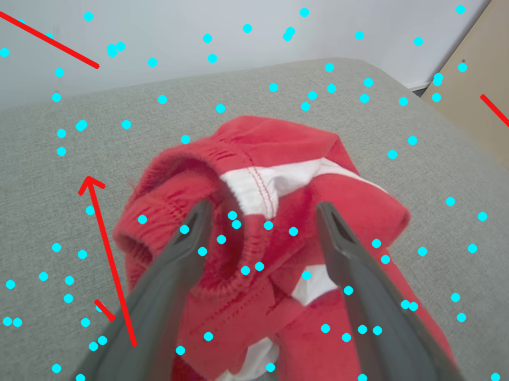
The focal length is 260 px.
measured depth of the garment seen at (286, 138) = 0.131 m
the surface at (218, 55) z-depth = 0.529 m
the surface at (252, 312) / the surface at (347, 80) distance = 0.398 m
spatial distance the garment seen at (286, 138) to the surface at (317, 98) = 0.247 m
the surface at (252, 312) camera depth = 0.117 m
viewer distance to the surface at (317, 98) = 0.348 m
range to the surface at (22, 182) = 0.192 m
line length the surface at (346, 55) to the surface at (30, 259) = 0.806 m
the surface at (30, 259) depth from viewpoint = 0.157 m
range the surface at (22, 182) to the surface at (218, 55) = 0.443 m
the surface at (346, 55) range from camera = 0.721 m
